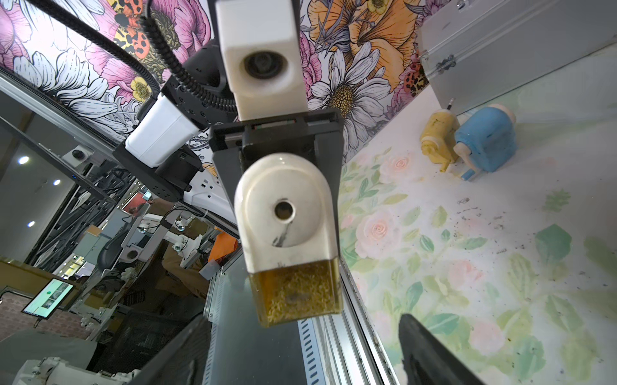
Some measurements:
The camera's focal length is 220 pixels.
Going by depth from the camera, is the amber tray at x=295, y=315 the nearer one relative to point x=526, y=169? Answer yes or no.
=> yes
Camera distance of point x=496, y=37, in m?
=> 0.389 meters or so.
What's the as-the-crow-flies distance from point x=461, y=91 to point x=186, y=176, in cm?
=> Close to 58.8 centimeters.
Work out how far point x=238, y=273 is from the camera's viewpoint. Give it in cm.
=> Looks like 80.9 centimeters.
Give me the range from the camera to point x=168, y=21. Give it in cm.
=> Roughly 52.3 centimeters.
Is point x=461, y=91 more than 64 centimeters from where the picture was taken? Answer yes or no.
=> no
